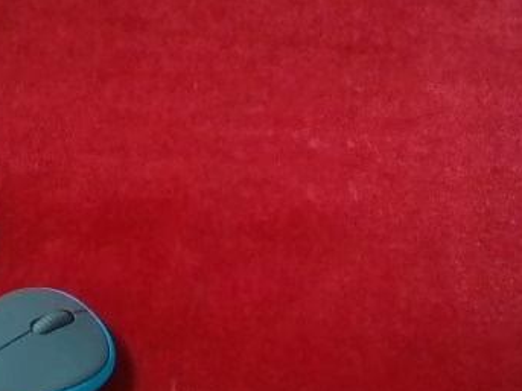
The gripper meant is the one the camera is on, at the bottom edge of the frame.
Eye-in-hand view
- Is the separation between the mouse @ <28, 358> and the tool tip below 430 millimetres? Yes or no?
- yes
